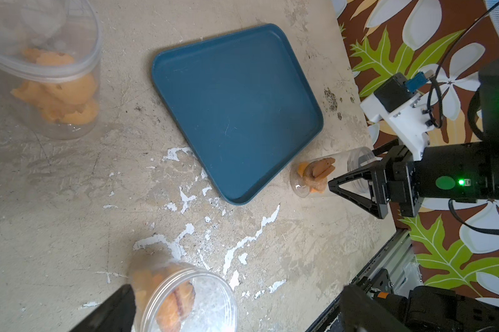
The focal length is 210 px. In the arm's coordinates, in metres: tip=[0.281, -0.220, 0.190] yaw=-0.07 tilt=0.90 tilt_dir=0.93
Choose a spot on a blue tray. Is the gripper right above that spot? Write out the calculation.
Blue tray: pixel (232, 85)
Spot straight below the gripper: (192, 279)
Offset right in the picture ~ 0.099 m
Offset up in the picture ~ 0.248 m
Picture right, in the arm's axes = (cos(yaw), sin(yaw)) = (cos(-0.07), sin(-0.07)) = (0.998, -0.070)
Picture up, in the arm's axes = (-sin(yaw), cos(yaw)) = (0.070, 0.998)
Move = offset right * picture right + offset up * picture up = 0.099 * (0.998, -0.070) + 0.248 * (0.070, 0.998) = (0.116, 0.241) m
New position = tip + move = (0.281, -0.220) + (0.116, 0.241) = (0.397, 0.021) m
Distance to move = sqrt(0.116**2 + 0.241**2) = 0.267 m
Lined up (within 0.02 m)? 0.267 >= 0.02, so no
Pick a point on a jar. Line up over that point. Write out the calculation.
Jar: pixel (34, 36)
Spot straight below the gripper: (192, 279)
Offset right in the picture ~ -0.100 m
Offset up in the picture ~ 0.129 m
Picture right, in the arm's axes = (cos(yaw), sin(yaw)) = (cos(-0.07), sin(-0.07)) = (0.998, -0.070)
Picture up, in the arm's axes = (-sin(yaw), cos(yaw)) = (0.070, 0.998)
Move = offset right * picture right + offset up * picture up = -0.100 * (0.998, -0.070) + 0.129 * (0.070, 0.998) = (-0.091, 0.136) m
New position = tip + move = (0.281, -0.220) + (-0.091, 0.136) = (0.190, -0.084) m
Distance to move = sqrt((-0.091)**2 + 0.136**2) = 0.164 m
Lined up before moving (within 0.02 m)? 0.164 >= 0.02, so no
